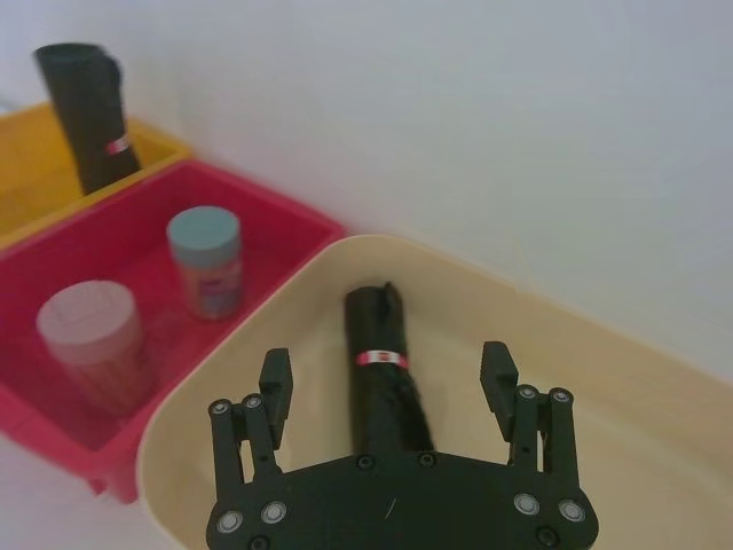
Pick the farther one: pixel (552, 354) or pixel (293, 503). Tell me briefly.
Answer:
Pixel (552, 354) is deeper.
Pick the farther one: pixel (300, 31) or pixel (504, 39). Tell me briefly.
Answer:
Pixel (300, 31) is deeper.
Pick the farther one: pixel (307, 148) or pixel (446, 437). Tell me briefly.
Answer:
Pixel (307, 148) is deeper.
